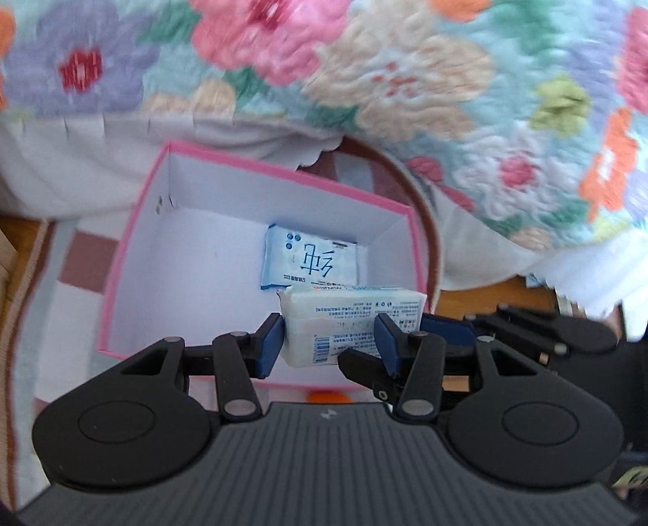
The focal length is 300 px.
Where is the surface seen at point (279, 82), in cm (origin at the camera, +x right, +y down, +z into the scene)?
(-4.6, -16.4, 26.3)

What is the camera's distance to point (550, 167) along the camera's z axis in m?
0.236

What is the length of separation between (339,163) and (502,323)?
1.063 ft

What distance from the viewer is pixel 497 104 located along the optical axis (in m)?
0.211

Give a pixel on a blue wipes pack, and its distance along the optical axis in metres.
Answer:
(310,263), 0.360 metres

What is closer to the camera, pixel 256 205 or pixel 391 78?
pixel 391 78

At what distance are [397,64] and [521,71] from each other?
10.7 centimetres

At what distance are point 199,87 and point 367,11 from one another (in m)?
0.185

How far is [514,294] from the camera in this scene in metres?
0.569

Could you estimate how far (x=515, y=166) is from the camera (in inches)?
10.15

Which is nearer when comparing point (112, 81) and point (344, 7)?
point (344, 7)

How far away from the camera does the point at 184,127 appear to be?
0.284 m

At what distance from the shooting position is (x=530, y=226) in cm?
31.1

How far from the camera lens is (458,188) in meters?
0.316

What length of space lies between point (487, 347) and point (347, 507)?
71 mm

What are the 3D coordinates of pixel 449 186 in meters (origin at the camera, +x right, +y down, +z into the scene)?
(0.141, -0.072, 0.321)

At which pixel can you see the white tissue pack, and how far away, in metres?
(350, 321), 0.136 metres

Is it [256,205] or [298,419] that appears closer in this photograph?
[298,419]

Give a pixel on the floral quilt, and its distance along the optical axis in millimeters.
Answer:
(363, 80), 233 millimeters

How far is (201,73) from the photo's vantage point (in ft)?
0.820
